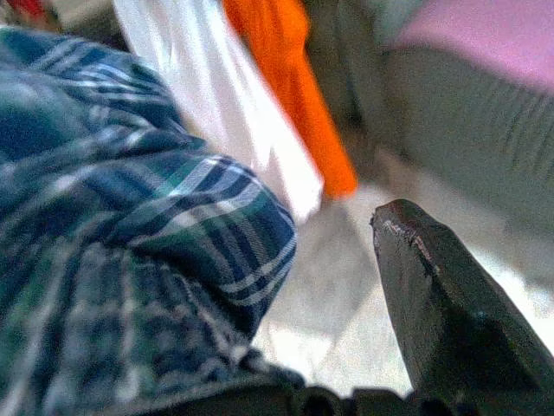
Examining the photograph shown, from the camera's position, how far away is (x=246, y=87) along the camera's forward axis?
0.62 meters

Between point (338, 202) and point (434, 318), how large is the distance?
2.927ft

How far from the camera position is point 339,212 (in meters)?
0.92

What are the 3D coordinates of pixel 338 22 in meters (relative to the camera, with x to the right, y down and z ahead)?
(0.137, -0.411, 0.797)

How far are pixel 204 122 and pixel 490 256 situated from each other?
2.199 ft

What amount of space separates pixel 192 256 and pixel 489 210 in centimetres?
89.0

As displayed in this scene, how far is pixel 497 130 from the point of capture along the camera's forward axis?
1.938 ft

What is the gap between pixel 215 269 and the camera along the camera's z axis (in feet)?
0.30

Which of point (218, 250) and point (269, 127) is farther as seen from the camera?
point (269, 127)

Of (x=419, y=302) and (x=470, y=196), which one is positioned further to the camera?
(x=470, y=196)

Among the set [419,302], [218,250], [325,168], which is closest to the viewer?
[419,302]

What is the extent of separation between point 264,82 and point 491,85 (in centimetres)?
36.6

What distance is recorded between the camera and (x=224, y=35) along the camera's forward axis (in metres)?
0.56

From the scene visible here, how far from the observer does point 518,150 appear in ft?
1.92

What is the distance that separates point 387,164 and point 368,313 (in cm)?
42.7

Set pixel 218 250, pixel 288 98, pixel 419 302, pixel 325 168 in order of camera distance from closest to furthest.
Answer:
pixel 419 302
pixel 218 250
pixel 288 98
pixel 325 168

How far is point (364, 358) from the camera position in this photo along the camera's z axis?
2.307 ft

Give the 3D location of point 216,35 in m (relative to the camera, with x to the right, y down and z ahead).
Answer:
(-0.098, -0.269, 0.560)

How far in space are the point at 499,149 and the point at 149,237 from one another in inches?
26.96

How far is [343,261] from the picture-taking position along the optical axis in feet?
2.75

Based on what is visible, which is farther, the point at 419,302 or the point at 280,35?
the point at 280,35

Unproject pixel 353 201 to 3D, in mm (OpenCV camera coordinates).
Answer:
(200, -8, 935)

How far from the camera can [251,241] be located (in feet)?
0.33
